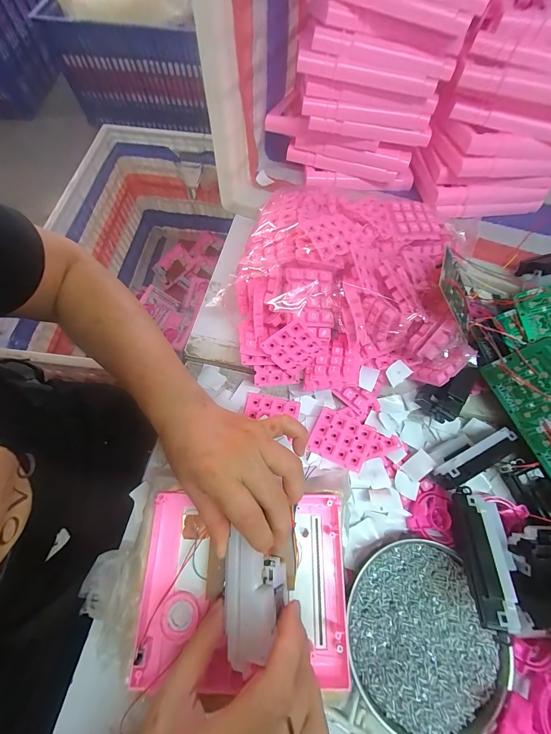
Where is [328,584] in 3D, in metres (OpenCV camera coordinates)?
(0.046, 0.187, 0.251)

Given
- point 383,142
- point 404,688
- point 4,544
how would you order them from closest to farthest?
1. point 4,544
2. point 404,688
3. point 383,142

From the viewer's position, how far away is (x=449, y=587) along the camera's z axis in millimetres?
268

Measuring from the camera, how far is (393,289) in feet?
0.95

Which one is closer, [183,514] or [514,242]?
[183,514]

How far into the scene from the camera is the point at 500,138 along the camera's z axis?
1.203 feet

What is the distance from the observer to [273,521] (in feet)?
0.72

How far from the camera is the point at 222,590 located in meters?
0.24

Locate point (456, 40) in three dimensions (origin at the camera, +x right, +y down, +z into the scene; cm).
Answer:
(20.4, -37.0, 33.1)

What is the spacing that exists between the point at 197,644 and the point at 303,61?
552mm

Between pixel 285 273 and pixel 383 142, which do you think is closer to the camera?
pixel 285 273

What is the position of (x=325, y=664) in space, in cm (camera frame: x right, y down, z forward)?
(3.9, 23.1, 22.7)

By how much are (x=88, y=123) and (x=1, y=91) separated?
36.7 centimetres

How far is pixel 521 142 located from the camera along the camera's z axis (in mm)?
367

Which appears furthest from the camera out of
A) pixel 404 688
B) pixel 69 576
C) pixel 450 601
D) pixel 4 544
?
pixel 69 576

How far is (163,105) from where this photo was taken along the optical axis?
4.748ft

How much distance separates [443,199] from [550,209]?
180 millimetres

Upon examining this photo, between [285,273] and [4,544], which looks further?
[285,273]

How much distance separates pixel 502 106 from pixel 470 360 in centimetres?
31.7

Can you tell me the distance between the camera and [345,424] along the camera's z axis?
0.32 m

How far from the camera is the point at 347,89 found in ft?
1.14

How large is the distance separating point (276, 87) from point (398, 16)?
194mm

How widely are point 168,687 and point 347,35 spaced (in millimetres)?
601
